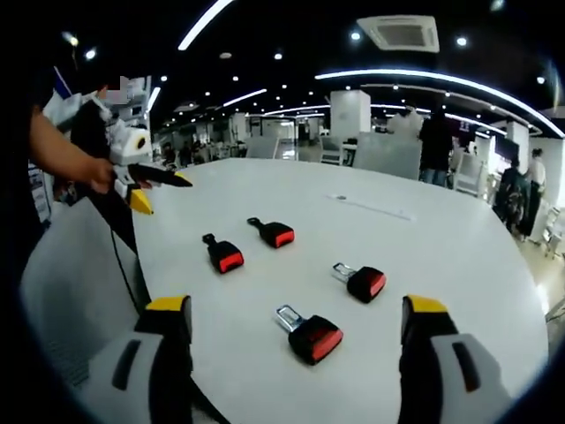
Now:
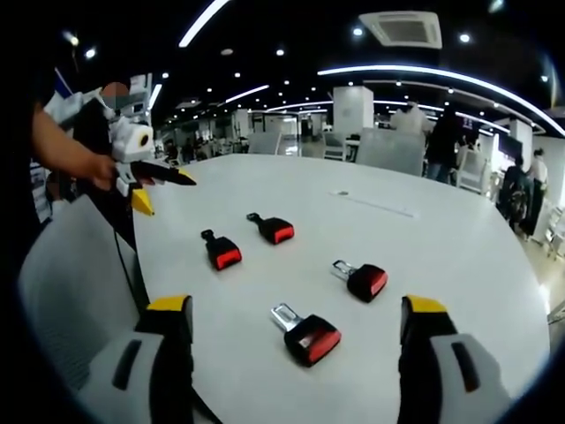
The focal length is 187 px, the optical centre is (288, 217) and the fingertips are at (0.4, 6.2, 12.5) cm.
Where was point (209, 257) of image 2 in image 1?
[211, 261]
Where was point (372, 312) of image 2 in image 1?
[372, 313]
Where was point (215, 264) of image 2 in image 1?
[218, 268]
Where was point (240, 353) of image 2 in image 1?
[245, 354]
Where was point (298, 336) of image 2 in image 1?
[302, 336]
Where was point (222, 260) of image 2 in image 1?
[225, 263]
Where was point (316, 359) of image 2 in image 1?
[319, 358]
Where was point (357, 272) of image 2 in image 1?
[356, 274]
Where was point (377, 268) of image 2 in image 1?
[376, 270]
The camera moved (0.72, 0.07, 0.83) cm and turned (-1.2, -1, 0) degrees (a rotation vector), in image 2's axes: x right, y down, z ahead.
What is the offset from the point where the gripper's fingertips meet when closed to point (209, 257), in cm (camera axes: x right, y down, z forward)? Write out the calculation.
Match in image 1: (211, 261)
Lens distortion: small
With the camera's turn undone = (211, 261) rotated by (1.2, 1, 0) degrees = (215, 257)
Parallax in x = 215 - 209 = 6 px, too small to triangulate
Depth ≈ 30.6 cm
Right of the camera ≈ -14.0 cm
Down from the camera ≈ 7.1 cm
From the fingertips = (right, down, depth) - fingertips = (-14.0, 7.1, 30.6) - (0.4, 6.2, 12.5) = (-14.4, 0.9, 18.1) cm
If I closed now, would that point be between the fingertips? no
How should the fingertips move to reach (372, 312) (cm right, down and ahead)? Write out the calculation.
Match in image 1: (372, 313)
Lens distortion: too large to triangulate
Depth ≈ 20.7 cm
Right of the camera ≈ 11.2 cm
Down from the camera ≈ 12.6 cm
From the fingertips = (right, down, depth) - fingertips = (11.2, 12.6, 20.7) - (0.4, 6.2, 12.5) = (10.8, 6.4, 8.2) cm
If I closed now, would that point be between the fingertips? no
